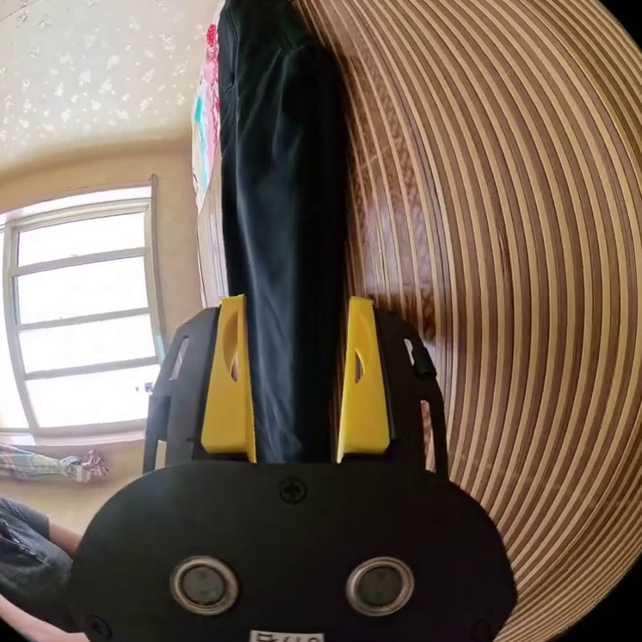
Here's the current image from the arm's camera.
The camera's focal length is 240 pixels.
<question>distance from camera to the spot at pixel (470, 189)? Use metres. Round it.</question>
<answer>0.07 metres</answer>
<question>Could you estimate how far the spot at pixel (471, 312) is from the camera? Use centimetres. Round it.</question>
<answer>8 centimetres</answer>
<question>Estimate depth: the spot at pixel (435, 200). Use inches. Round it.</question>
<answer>3 inches</answer>
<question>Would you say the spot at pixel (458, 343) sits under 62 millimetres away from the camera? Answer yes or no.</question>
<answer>no</answer>
